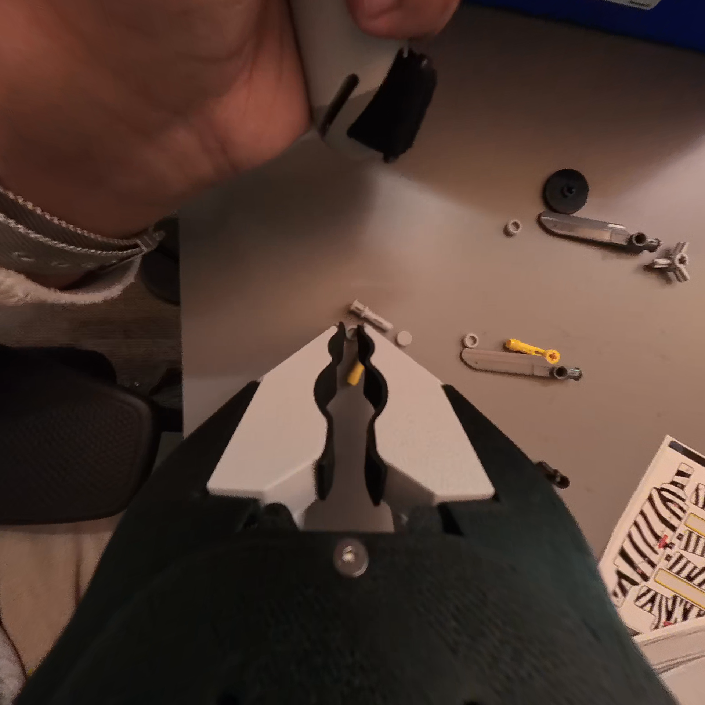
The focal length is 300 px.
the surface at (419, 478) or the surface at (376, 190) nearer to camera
The surface at (419, 478)

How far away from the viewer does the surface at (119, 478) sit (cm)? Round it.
16 centimetres

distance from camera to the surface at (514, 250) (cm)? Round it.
16 centimetres

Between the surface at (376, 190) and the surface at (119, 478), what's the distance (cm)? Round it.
20 centimetres

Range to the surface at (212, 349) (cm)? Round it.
15 centimetres

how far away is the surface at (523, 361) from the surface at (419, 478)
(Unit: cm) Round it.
12 centimetres

